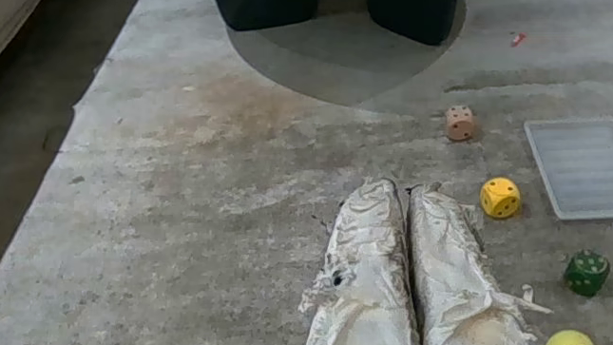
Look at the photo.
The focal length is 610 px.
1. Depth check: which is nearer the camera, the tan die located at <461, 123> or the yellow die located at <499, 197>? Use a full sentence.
The nearer to the camera, of the tan die located at <461, 123> and the yellow die located at <499, 197>, is the yellow die.
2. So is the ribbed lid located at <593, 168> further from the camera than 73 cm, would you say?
Yes.
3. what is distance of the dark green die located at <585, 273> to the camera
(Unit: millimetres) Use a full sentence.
From the lens, the dark green die located at <585, 273> is about 839 mm away.
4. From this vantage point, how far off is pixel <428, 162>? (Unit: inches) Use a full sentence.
The estimated depth of pixel <428, 162> from the camera is 44.7 in.
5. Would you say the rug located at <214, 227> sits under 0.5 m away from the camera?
No.
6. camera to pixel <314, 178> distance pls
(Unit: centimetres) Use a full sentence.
The camera is separated from pixel <314, 178> by 114.1 cm.
